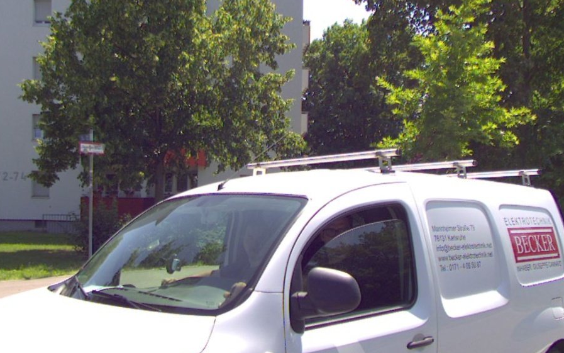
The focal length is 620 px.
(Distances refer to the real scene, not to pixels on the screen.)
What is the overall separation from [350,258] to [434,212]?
537 millimetres

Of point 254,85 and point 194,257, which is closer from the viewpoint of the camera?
point 194,257

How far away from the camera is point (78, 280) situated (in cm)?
366

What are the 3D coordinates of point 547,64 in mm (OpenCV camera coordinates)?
(10267, -4147, 25770)

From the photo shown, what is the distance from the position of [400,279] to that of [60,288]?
6.29ft

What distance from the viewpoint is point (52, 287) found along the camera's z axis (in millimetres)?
3399

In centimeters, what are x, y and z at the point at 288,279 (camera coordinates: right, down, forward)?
(4, 64, 399)

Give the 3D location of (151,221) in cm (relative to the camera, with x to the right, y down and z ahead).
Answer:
(-81, 27, 379)

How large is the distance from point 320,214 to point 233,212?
0.60 metres

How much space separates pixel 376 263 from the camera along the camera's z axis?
3634 millimetres

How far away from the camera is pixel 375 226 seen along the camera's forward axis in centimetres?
391

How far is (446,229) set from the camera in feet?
12.1

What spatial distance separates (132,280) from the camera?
372 centimetres

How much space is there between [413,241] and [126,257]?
1684mm

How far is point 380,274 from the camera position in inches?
140

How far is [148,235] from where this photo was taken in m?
3.82

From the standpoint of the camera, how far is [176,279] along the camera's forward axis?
4.04m

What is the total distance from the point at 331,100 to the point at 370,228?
70042 mm

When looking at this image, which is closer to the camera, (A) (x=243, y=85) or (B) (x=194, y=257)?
(B) (x=194, y=257)

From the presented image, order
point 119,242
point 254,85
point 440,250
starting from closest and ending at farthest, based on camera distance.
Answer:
point 440,250, point 119,242, point 254,85

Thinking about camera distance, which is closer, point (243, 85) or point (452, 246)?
point (452, 246)

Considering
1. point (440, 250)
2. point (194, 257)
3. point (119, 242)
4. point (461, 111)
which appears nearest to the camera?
point (194, 257)

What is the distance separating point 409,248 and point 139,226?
164cm
